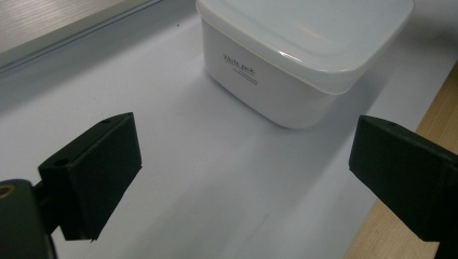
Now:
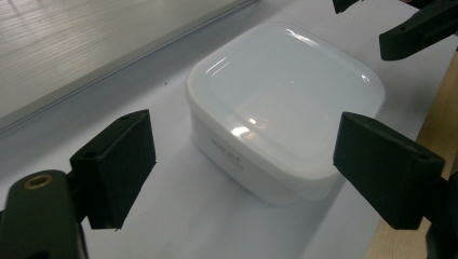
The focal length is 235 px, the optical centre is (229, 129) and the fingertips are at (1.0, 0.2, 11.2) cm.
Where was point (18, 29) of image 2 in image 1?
out of view
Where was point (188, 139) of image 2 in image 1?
[200, 72]
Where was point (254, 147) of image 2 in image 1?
[270, 44]
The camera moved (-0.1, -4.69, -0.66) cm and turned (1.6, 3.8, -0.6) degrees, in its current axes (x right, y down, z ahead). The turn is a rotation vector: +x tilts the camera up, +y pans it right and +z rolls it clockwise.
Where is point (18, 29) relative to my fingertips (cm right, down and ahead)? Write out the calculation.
Match in image 1: out of view, so can't triangulate
Estimated depth ≈ 23.1 cm
Right of the camera = (x − centre x) × depth / focal length = (18 − 229) × 23.1 / 235 = -20.7 cm
Down from the camera = (y − centre y) × depth / focal length = (29 − 129) × 23.1 / 235 = -9.8 cm
Offset = (right, down, depth) − fingertips = (-20.7, -9.8, 23.1) − (1.0, 0.2, 11.2) = (-21.7, -10.0, 11.9) cm
If I closed now, would that point be between the fingertips? no
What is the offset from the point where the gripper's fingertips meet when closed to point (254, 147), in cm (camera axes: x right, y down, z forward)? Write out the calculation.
Match in image 1: (270, 44)
Lens distortion: small
With the camera's turn undone = (270, 44) rotated by (-1.6, -3.8, 0.6) degrees = (255, 52)
Parallax in y = 52 − 147 = -95 px
Pixels from centre = 52 − 129 = -77 px
Depth = (focal length × move down − pixels from centre × move ahead) / parallax = (235 × (-4.69) − (-77) × (-0.66)) / (-95) = (-1102.15 − 50.82) / (-95) = -1152.97 / (-95) = 12.1 cm
Right of the camera = (x − centre x) × depth / focal length = (254 − 229) × 12.1 / 235 = 1.3 cm
Down from the camera = (y − centre y) × depth / focal length = (147 − 129) × 12.1 / 235 = 0.9 cm
Offset = (right, down, depth) − fingertips = (1.3, 0.9, 12.1) − (1.0, 0.2, 11.2) = (0.3, 0.7, 0.9) cm
If I closed now, would that point be between the fingertips? maybe
